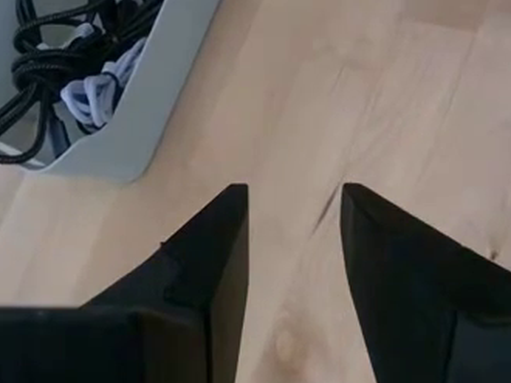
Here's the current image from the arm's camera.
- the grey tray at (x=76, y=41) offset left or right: 12.5 centimetres to the left
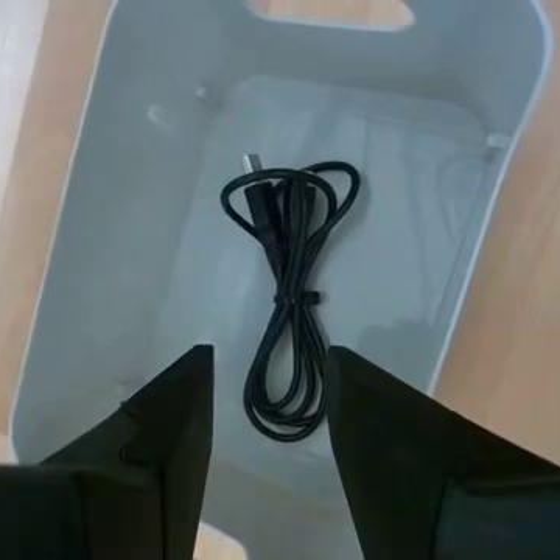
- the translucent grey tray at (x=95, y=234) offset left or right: 6.2 centimetres to the left
